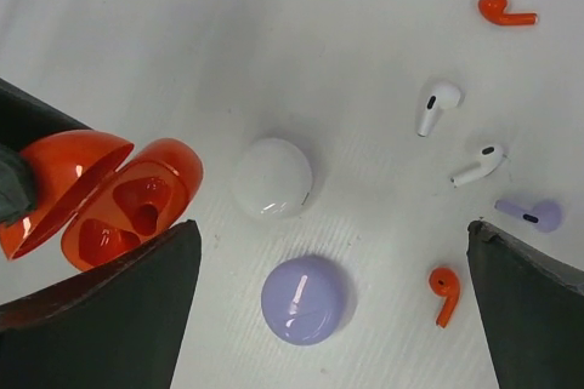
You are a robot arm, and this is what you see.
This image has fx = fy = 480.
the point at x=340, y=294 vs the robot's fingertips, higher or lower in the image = lower
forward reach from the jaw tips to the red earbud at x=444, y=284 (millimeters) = 33
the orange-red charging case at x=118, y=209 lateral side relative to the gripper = left
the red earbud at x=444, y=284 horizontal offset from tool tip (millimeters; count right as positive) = 59
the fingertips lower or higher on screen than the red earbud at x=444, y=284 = higher
